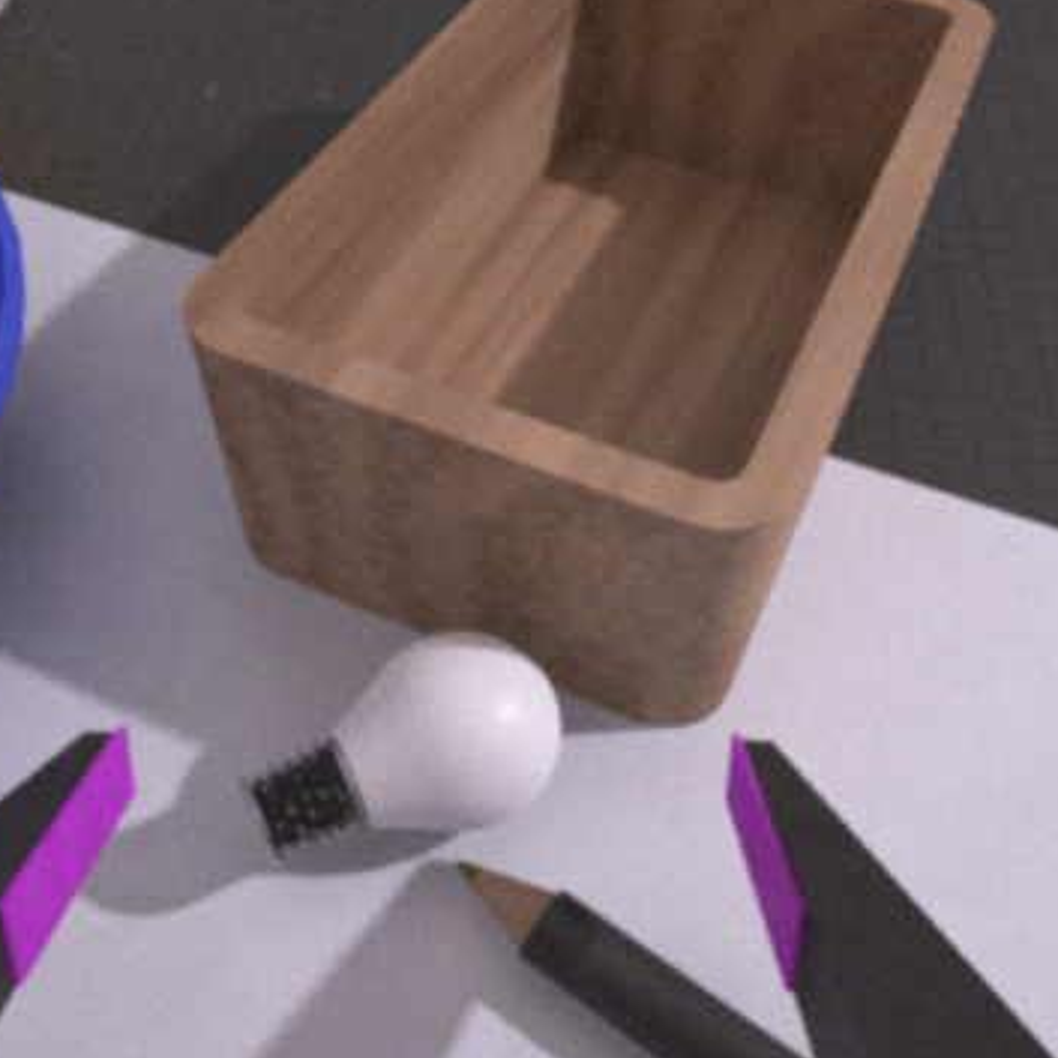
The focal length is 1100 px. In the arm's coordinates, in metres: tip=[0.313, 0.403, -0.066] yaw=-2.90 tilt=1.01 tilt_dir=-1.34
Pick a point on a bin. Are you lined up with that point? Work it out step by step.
Bin: pixel (588, 289)
Where the gripper would land if it went straight down: (432, 777)
Offset right in the image: about 0.026 m
Offset up in the image: about 0.123 m
Image right, in the arm's axes = (cos(yaw), sin(yaw)) = (cos(-2.90), sin(-2.90)) = (-0.971, -0.239)
Image up, in the arm's axes = (-sin(yaw), cos(yaw)) = (0.239, -0.971)
Move = offset right * image right + offset up * image up = 0.026 * (-0.971, -0.239) + 0.123 * (0.239, -0.971) = (0.004, -0.126) m
Target = tip + move = (0.313, 0.403) + (0.004, -0.126) = (0.317, 0.277) m
Length of the move = sqrt(0.004^2 + (-0.126)^2) = 0.126 m
Lined up (within 0.02 m)? 0.126 >= 0.02, so no
